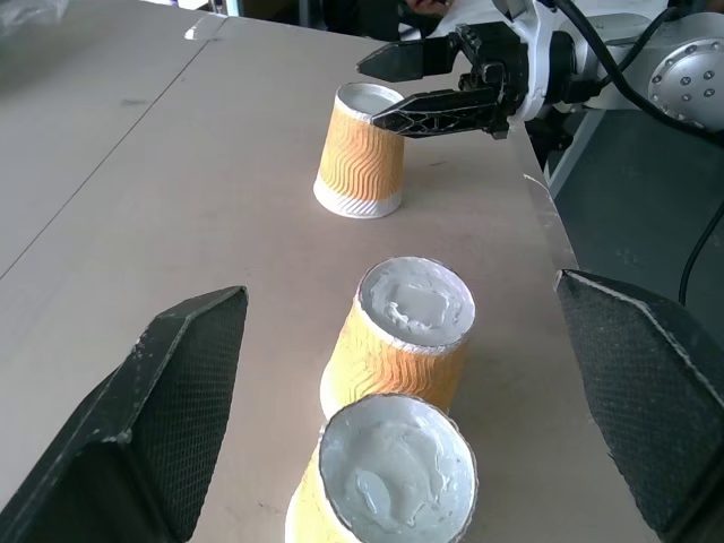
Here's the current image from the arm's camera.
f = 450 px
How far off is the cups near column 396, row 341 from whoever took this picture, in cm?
Its depth is about 17.5 cm.

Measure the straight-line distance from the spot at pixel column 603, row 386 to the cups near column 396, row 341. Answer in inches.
Somewhere around 3.9 in.

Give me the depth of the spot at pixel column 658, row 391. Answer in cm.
It's 6.6 cm away.

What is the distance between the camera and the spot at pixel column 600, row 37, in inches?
10.6 in, roughly.

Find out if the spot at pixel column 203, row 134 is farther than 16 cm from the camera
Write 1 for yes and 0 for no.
1

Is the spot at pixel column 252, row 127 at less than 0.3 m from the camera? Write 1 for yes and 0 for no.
0

